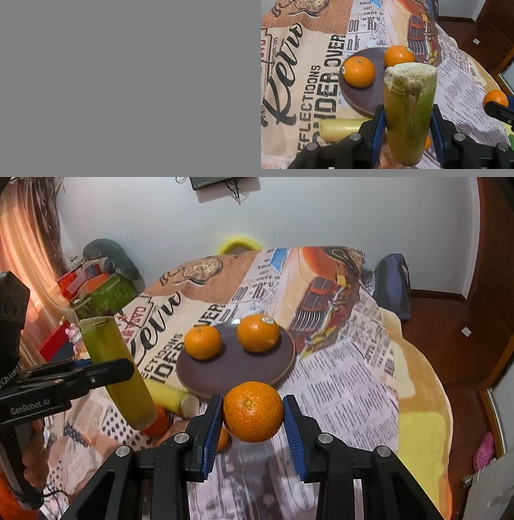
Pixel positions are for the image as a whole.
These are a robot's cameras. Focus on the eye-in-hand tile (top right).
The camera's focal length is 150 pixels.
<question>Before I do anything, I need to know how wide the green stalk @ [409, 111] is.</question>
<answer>1.2 inches.</answer>
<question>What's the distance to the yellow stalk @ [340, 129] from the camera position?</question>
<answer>7.6 inches.</answer>
